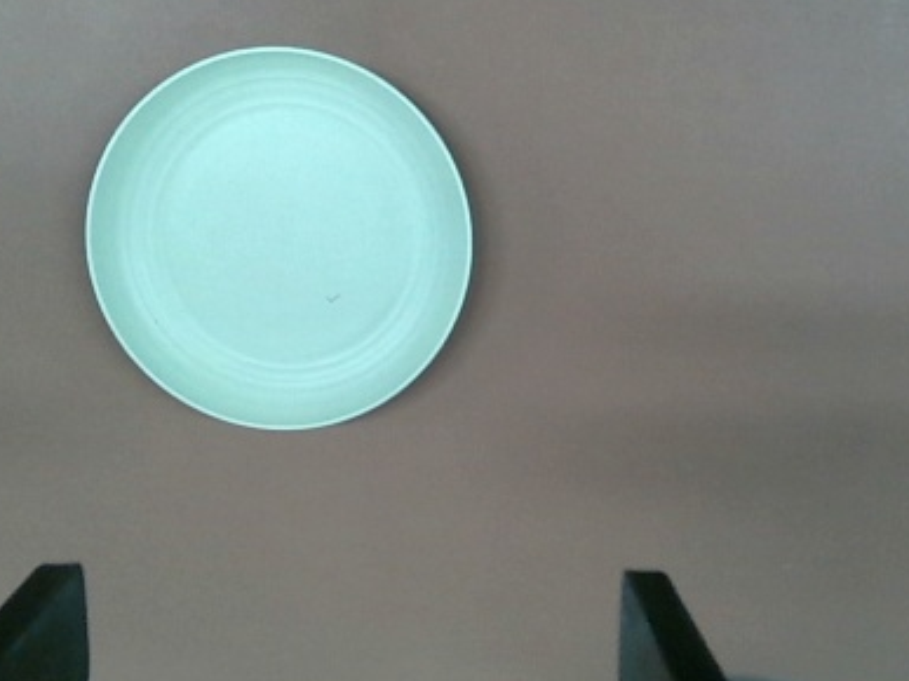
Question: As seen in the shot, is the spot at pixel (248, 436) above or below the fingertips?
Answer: Above.

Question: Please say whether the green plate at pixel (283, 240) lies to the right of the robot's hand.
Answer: No.

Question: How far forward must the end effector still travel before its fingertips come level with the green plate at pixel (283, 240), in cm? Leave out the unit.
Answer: 39.1

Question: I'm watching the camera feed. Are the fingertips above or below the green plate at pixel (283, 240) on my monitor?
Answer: Below.

